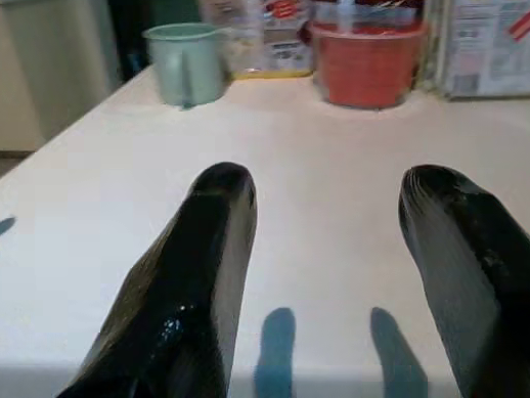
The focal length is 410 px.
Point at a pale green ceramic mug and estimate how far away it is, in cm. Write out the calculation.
Position in the image: (186, 49)
Opposite edges: (154, 66), (222, 63)
Span in the image = √((222 − 154)² + (66 − 63)²) = 68 px
Physical span ≈ 7.6 cm
Depth = focal length × physical span / span in the image = 410 × 7.6 / 68 = 45.8 cm
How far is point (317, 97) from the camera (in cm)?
48.9
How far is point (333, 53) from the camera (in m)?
0.43
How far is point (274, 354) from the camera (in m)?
0.18
